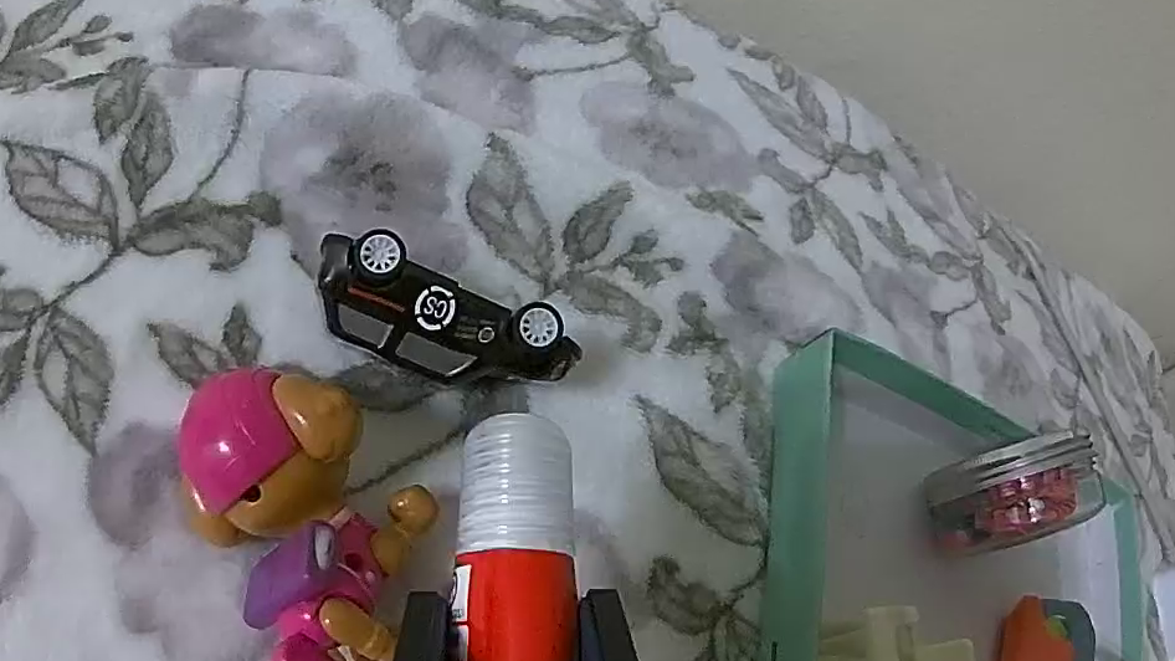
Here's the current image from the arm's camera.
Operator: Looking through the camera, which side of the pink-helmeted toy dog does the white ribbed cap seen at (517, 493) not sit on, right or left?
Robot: left
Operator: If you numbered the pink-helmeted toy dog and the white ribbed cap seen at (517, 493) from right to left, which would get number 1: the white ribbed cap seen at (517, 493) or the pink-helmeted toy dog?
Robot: the white ribbed cap
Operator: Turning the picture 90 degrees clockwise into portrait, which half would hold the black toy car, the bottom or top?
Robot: top
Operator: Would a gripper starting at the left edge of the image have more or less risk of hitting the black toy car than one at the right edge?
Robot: more
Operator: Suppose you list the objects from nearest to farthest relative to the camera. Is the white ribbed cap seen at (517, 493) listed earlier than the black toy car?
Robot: yes
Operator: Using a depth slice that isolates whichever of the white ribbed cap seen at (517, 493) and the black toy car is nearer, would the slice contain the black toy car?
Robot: no
